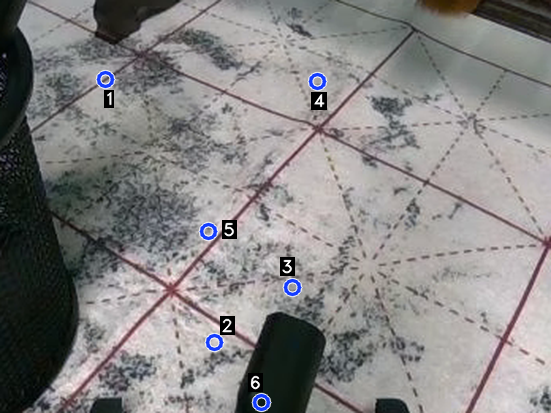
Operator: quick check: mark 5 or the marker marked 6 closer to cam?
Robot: The marker marked 6
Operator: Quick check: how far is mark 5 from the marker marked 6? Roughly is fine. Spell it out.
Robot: Eight centimetres
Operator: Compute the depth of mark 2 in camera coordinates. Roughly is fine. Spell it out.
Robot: Twenty centimetres
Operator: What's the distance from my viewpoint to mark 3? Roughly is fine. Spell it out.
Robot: Twenty-two centimetres
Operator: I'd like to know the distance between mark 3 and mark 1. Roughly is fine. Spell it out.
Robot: Fourteen centimetres
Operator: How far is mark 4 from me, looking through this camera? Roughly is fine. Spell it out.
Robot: Twenty-nine centimetres
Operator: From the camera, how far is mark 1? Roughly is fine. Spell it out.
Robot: Twenty-nine centimetres
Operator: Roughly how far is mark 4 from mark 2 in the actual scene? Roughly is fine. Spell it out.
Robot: Fourteen centimetres
